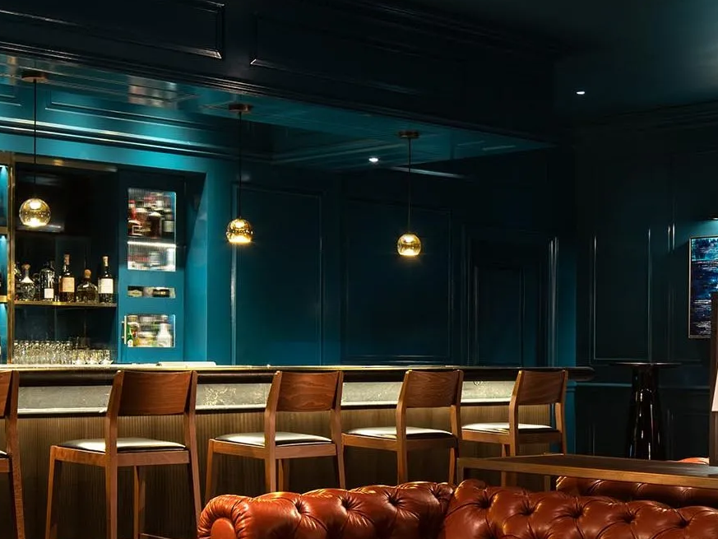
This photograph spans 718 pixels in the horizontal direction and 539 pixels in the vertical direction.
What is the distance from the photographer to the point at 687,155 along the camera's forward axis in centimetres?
988

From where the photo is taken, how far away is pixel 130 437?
20.2ft

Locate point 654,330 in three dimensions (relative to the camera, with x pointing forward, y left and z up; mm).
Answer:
(9930, -2180, -446)

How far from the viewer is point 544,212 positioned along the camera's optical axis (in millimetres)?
10876

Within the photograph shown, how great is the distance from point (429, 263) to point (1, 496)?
564 cm

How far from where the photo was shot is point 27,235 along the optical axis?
9.35 m

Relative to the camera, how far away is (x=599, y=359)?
10332 mm

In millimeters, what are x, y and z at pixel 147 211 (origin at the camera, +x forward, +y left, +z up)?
(9880, 1481, 406)

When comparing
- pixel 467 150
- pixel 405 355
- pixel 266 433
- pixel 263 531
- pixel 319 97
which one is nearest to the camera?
pixel 263 531

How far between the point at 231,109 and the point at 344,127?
2.82ft

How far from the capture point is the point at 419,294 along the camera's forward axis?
10.9 meters

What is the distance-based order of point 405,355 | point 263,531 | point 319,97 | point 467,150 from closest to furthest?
1. point 263,531
2. point 319,97
3. point 467,150
4. point 405,355

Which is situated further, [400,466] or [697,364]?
[697,364]

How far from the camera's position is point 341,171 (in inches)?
421

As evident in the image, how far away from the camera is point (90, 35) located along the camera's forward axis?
6154 mm

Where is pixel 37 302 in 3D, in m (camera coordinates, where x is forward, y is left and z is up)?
(9.14, 2.08, -0.22)

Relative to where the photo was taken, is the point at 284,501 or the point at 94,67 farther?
the point at 94,67

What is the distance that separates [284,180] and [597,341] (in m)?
2.67

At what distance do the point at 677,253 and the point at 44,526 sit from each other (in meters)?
5.50

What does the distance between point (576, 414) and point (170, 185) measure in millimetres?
3532

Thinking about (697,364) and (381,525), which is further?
(697,364)

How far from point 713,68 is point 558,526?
5534 mm

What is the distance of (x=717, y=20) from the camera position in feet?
23.4
